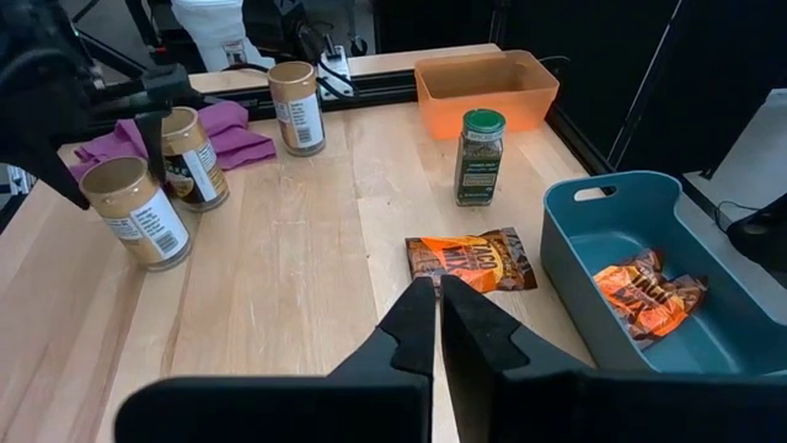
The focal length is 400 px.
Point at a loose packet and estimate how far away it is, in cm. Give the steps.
Location: (474, 261)
Edge pixels: (409, 269), (527, 258)
Size in pixels = sqrt((527 - 409)^2 + (269 - 258)^2) = 119 px
Physical size: about 12.5 cm
Distance = focal length * physical size / size in pixels = 400 * 12.5 / 119 = 42.0 cm
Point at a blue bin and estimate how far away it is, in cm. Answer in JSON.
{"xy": [578, 266], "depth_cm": 32.3}
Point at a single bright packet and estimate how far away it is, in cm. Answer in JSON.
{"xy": [646, 302], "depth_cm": 36.0}
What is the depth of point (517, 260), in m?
0.411
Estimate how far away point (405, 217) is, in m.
0.468
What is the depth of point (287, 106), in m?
0.499
